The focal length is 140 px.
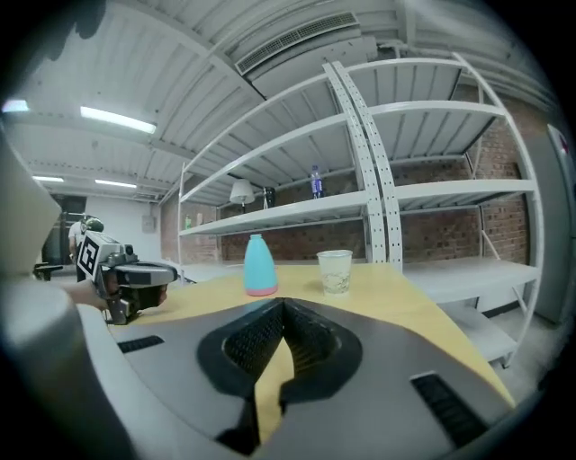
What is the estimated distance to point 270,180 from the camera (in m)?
1.246

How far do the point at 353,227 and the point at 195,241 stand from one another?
276.6 centimetres

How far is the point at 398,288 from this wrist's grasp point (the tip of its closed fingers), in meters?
0.285

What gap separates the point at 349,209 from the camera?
2.176 ft

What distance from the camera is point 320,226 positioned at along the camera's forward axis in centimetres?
122.5

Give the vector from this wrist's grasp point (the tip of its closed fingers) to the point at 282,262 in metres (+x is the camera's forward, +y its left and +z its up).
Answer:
(1.171, 0.019, -0.253)

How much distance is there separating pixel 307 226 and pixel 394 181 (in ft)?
2.855

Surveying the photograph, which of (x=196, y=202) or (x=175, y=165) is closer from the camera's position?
(x=196, y=202)

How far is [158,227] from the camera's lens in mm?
4299

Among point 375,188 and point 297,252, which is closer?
point 375,188

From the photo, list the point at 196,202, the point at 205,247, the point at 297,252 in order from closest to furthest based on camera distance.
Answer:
the point at 297,252
the point at 196,202
the point at 205,247

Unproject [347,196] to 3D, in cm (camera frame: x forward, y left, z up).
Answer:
(51.2, -25.4, 13.9)

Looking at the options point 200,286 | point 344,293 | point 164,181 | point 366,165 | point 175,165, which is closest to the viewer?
point 344,293

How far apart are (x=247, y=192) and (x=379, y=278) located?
1041mm

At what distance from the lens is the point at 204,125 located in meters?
1.787

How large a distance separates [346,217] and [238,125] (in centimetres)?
119.2

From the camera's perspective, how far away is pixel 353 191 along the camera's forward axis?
1.084 meters

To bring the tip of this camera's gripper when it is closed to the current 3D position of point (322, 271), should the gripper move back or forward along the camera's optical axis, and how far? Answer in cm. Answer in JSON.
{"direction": "forward", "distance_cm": 16.0}

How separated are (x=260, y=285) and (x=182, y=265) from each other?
1.666 m

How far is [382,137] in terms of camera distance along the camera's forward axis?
629 mm

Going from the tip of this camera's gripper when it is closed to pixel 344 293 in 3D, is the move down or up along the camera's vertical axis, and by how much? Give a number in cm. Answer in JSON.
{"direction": "down", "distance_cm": 7.8}

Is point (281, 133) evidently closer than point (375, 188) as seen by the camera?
No

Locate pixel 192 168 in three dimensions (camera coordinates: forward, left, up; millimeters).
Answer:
(1448, 1176, 794)

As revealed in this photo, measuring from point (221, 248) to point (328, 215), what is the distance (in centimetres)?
174.6

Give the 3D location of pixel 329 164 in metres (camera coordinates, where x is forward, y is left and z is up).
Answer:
(1.016, -0.366, 0.538)

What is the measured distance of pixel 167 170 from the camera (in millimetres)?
2784

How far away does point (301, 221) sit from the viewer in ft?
3.684
